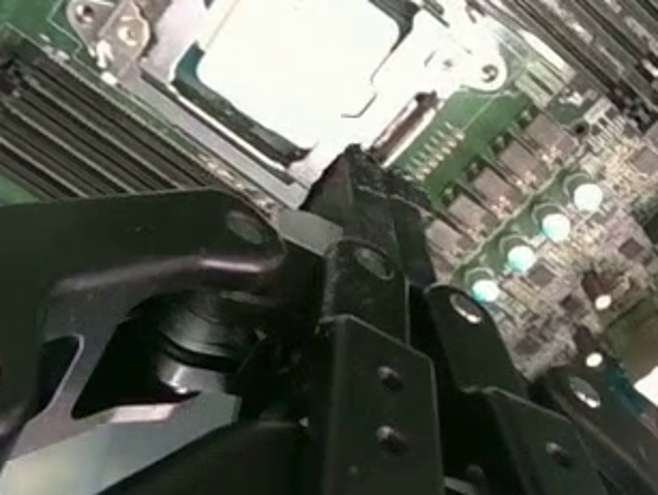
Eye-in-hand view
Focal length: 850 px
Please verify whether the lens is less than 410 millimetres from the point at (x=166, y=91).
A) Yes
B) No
A
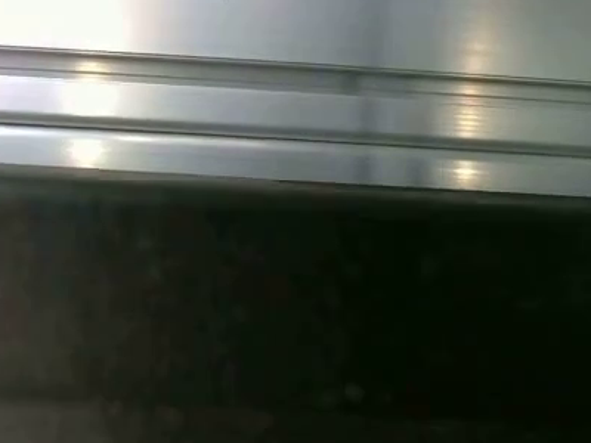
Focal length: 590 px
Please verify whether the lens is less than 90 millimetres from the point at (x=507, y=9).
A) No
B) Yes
A
